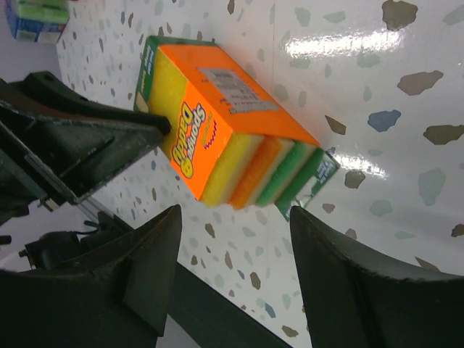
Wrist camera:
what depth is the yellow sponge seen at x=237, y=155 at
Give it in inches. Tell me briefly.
7.0 inches, roughly.

